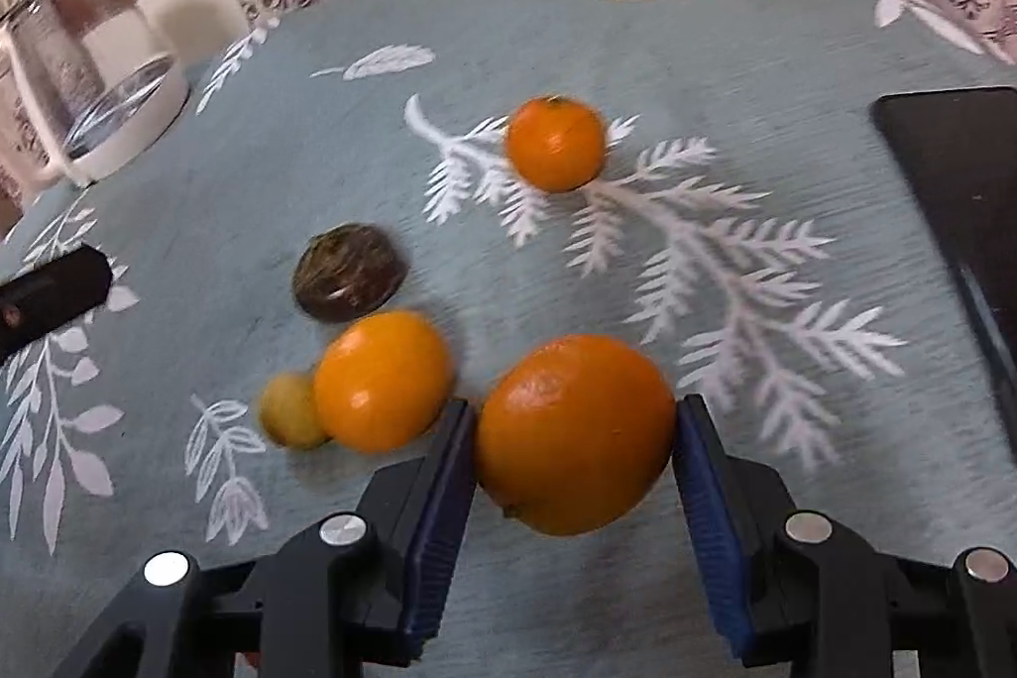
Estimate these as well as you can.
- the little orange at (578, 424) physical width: 3.9 cm.
